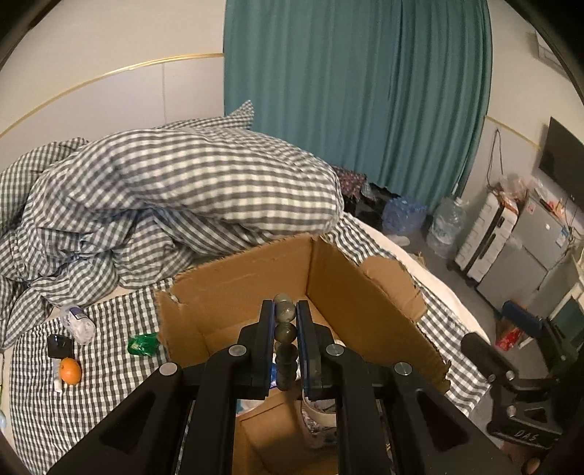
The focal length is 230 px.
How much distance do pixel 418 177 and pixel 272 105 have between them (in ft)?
4.864

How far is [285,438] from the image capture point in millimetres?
231

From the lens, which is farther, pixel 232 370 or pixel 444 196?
pixel 444 196

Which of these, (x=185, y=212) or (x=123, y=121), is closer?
(x=185, y=212)

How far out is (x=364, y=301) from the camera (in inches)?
11.22

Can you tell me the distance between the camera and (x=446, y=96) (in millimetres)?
1176

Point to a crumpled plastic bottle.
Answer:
[77, 323]

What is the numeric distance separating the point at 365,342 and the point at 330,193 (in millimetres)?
247

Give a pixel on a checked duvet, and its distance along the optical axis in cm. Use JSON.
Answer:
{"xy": [175, 190], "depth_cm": 28.6}

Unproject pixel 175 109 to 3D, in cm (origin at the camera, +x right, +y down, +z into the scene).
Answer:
(-57.4, -74.8, 92.2)

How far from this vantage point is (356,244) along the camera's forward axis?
1.745 feet

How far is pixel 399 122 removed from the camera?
1711mm

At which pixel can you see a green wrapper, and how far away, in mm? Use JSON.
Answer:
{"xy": [142, 344], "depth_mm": 310}

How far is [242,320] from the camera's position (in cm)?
38.2

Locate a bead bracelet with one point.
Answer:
(284,333)

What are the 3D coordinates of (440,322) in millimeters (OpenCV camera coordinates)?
(312, 143, 354)

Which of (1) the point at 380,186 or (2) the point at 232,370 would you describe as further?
(1) the point at 380,186

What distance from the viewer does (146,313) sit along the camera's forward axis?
0.380m

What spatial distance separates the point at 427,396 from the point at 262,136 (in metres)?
0.500

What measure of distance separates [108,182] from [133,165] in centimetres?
7.0

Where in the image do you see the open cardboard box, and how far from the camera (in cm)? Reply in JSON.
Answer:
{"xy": [350, 278], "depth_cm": 29.8}

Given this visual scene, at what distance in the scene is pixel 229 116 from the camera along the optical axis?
765mm
